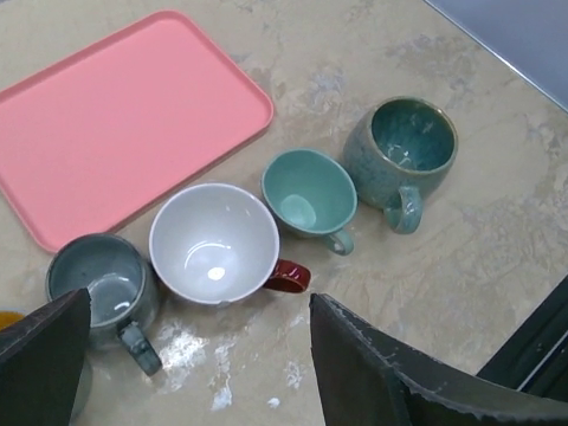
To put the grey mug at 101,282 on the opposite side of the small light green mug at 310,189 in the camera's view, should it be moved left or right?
Right.

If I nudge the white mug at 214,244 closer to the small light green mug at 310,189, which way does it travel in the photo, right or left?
Right.

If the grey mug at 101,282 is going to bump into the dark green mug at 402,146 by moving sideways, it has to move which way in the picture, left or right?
Right.

